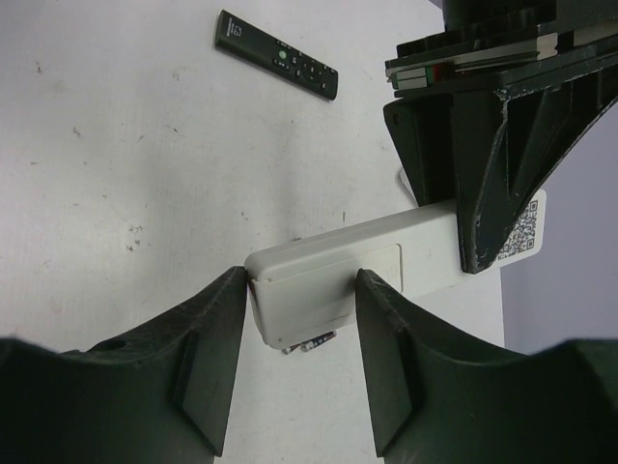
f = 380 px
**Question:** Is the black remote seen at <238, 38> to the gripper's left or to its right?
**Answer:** left

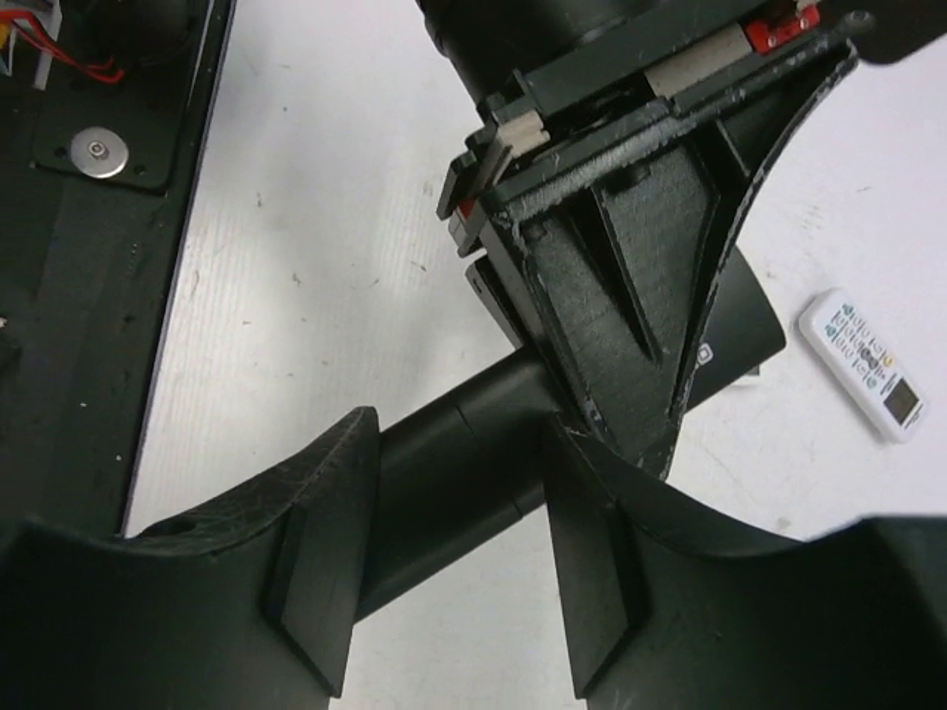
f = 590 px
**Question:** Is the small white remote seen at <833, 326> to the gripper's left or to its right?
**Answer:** right

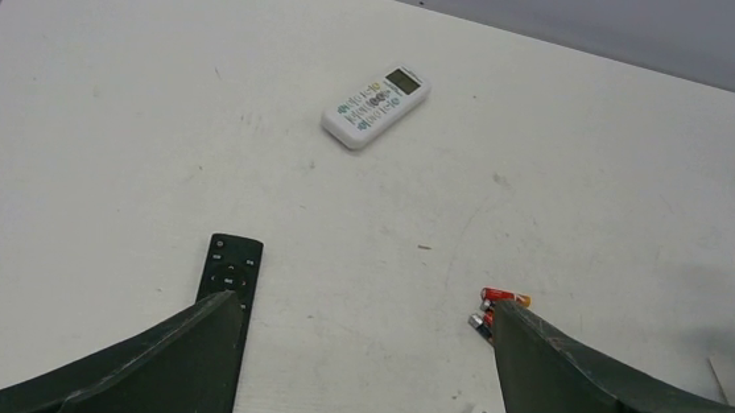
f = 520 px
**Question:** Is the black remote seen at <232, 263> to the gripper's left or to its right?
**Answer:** left

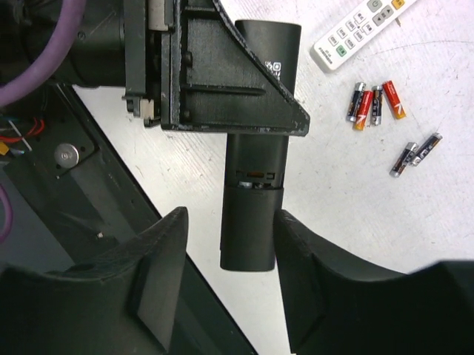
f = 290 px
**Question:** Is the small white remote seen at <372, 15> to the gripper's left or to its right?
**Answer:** right

